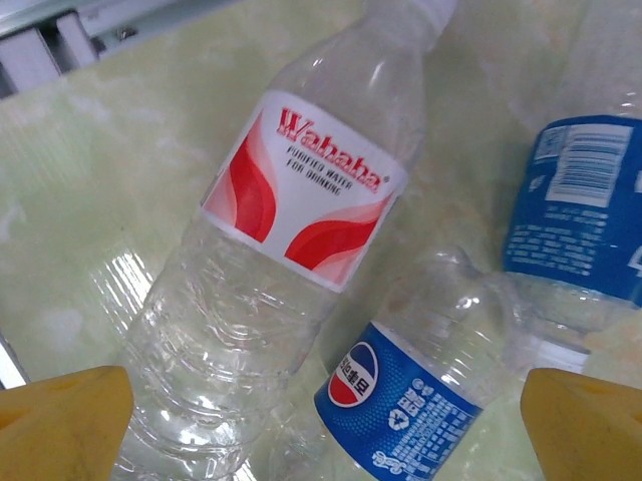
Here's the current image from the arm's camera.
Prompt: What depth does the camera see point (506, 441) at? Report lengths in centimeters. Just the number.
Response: 21.3

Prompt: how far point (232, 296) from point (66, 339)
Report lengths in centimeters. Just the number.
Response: 10.1

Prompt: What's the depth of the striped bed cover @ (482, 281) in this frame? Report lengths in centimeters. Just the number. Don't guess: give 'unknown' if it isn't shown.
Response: unknown

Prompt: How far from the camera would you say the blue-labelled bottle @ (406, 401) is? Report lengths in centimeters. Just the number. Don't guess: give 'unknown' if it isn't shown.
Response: 14.2

